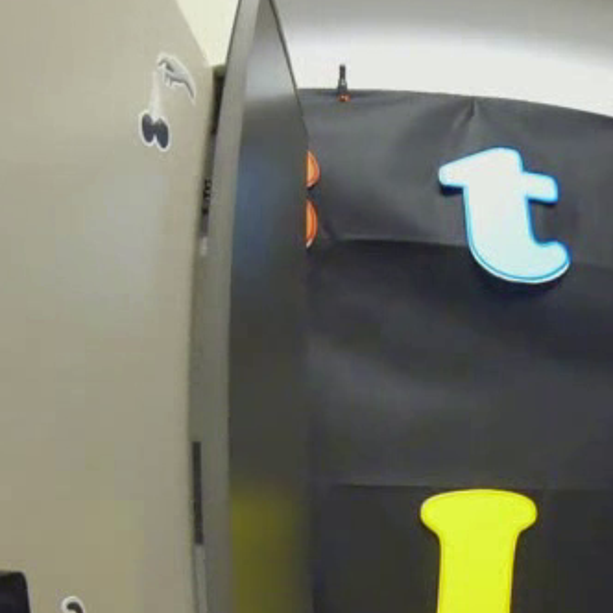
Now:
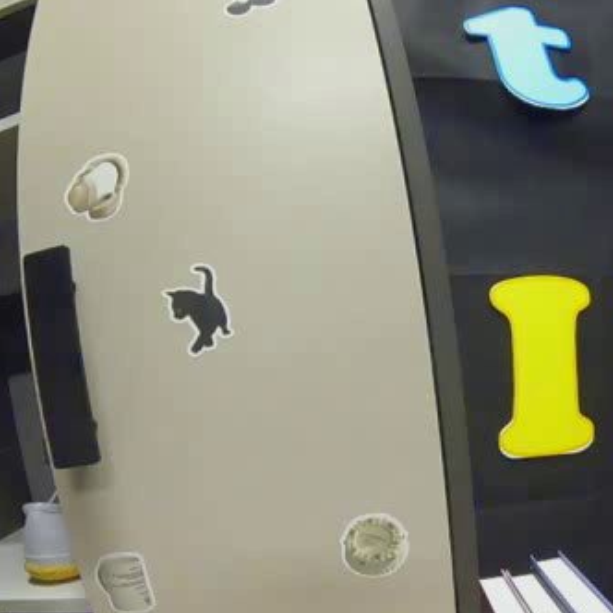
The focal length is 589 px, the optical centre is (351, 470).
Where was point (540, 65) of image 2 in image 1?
[518, 225]
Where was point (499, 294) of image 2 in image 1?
[431, 509]
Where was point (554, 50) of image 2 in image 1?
[538, 205]
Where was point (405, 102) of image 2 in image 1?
[218, 359]
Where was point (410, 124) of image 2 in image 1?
[219, 392]
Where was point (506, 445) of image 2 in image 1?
out of view
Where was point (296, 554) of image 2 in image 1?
out of view
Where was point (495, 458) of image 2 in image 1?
out of view
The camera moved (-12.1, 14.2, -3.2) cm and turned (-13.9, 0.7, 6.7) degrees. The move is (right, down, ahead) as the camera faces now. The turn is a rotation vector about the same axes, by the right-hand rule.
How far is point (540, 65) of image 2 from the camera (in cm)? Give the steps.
Match in image 1: (518, 225)
Lens distortion: too large to triangulate
Depth ≈ 71.5 cm
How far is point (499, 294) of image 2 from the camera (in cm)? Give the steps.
Match in image 1: (431, 509)
Lens distortion: too large to triangulate
Depth ≈ 78.0 cm
